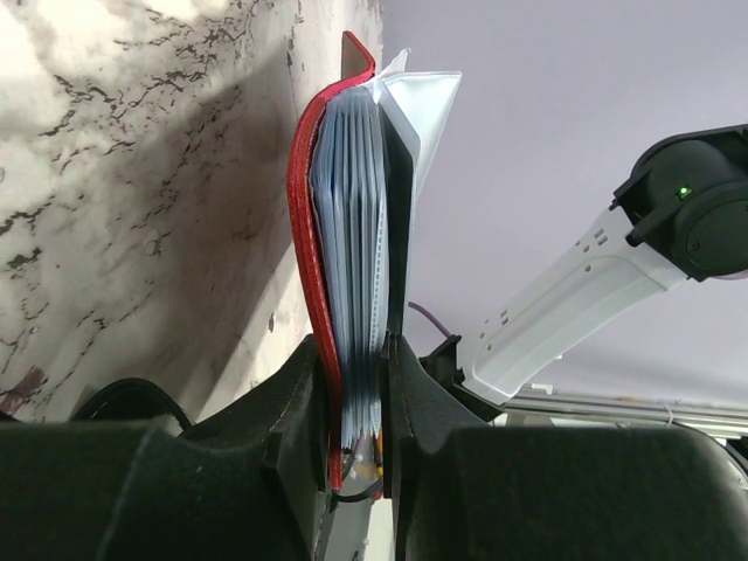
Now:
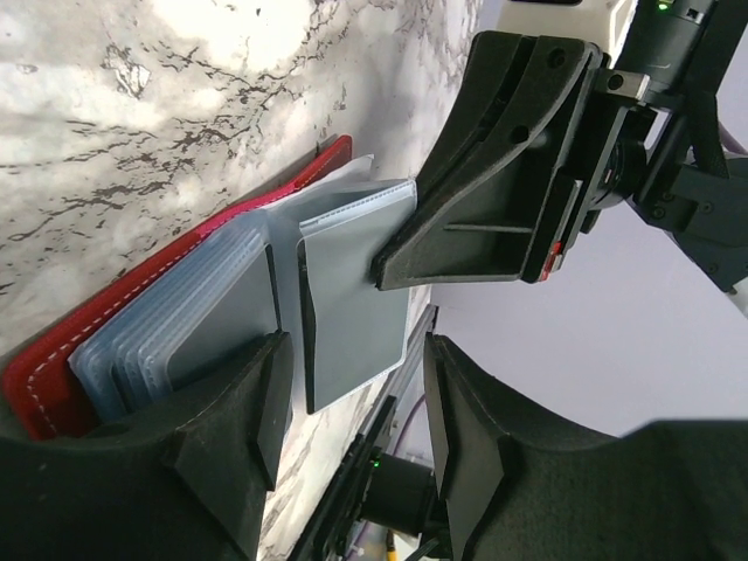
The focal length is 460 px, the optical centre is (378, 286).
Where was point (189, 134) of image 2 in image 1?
[212, 32]
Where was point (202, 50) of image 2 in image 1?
out of view
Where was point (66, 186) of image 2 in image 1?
[151, 65]
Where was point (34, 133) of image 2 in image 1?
[131, 17]
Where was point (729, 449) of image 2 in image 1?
on the gripper
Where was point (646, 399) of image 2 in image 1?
hidden
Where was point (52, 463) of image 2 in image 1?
on the gripper
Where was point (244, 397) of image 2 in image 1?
on the gripper
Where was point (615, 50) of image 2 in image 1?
out of view
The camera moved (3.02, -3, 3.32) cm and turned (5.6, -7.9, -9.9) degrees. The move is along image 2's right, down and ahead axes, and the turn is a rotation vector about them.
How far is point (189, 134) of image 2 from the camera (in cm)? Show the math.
In image 1: (212, 32)
Lens distortion: small
Corrected for the turn = (212, 32) rotated by (-5.6, 7.9, 9.9) degrees = (325, 77)
Parallax in x = 325 - 189 = 136 px
Pixels from centre = 325 - 378 = -53 px
Depth = (focal length · move right - pixels from centre · move ahead) / parallax = (460 · 3.02 - (-53) · 3.32) / 136 = (1389.2 - (-175.96)) / 136 = 1565.16 / 136 = 11.5 cm
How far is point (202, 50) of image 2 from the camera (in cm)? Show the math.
In image 1: out of view, so can't triangulate
Depth ≈ 11.3 cm
